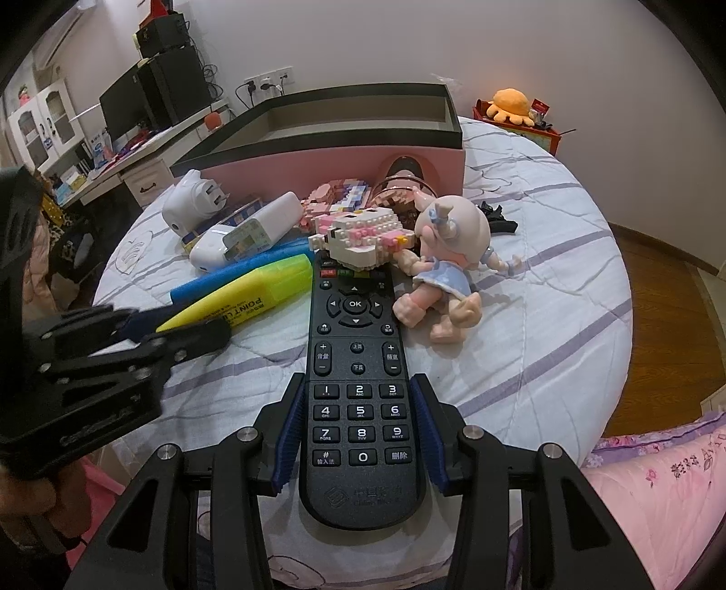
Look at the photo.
Query: Give me the range from the camera to the surface at [491, 208]. No need to be exact. Spell it out.
Result: Seventeen centimetres.
Query: What is the distance between the camera and the surface at [364, 282]? No need to be exact. Spell it out.
Result: Fourteen centimetres.
Query: I'd like the distance from the camera to the surface at [199, 169]. No need to be exact. Spell it out.
Result: Twenty-one centimetres.
